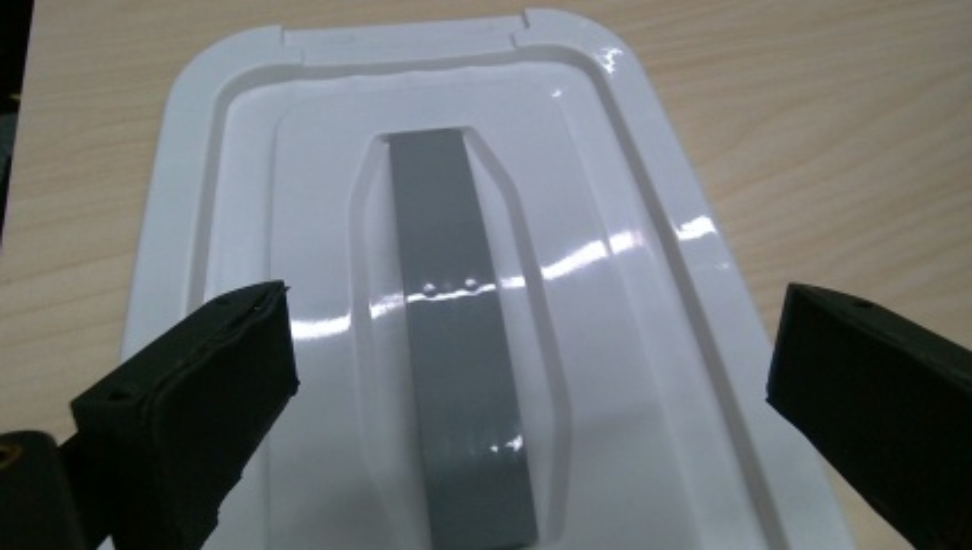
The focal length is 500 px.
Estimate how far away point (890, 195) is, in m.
0.180
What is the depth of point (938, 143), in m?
0.193
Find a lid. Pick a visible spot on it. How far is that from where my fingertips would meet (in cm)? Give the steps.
Where the fingertips would meet: at (528, 308), depth: about 11.4 cm
Lid: at (246, 173), depth: about 16.8 cm
Ahead = object depth - fingertip depth = 16.8 - 11.4 = 5.4 cm
Right of the fingertips: about -9.1 cm
Down from the fingertips: about -4.2 cm
Straight-line distance = sqrt(ahead^2 + right^2 + down^2) = sqrt(5.4^2 + (-9.1)^2 + (-4.2)^2) = 11.4 cm
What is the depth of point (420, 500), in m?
0.127
